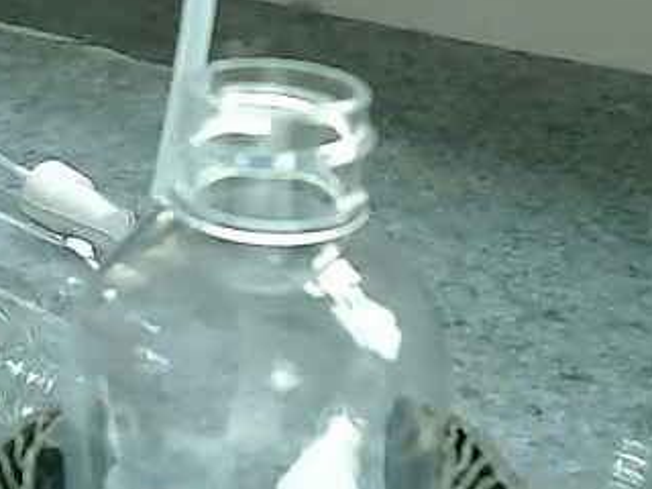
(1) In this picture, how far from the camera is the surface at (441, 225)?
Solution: 0.350 metres.
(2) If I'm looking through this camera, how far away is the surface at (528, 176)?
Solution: 0.378 metres.
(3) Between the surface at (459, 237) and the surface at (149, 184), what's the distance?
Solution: 0.124 metres.
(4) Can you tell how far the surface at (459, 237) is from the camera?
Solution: 0.345 metres.
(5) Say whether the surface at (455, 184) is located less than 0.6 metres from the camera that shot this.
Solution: Yes.
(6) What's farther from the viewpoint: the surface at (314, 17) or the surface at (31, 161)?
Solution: The surface at (314, 17).
